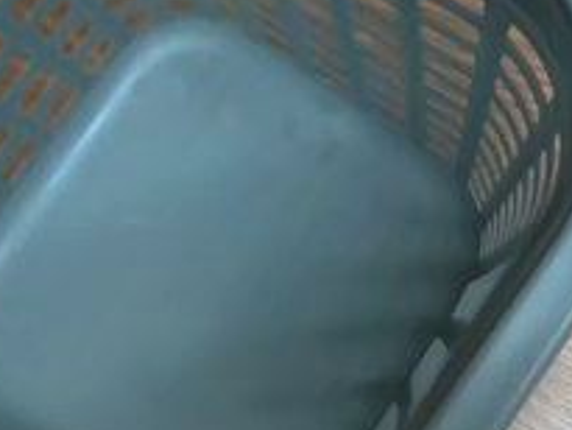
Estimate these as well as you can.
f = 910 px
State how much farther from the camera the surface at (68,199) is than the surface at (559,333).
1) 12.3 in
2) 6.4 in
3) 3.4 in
1
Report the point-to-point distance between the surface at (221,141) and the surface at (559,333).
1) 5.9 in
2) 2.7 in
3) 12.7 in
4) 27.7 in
3
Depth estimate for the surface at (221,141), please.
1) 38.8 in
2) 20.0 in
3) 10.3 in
2
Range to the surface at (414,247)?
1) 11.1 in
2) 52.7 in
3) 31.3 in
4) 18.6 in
4
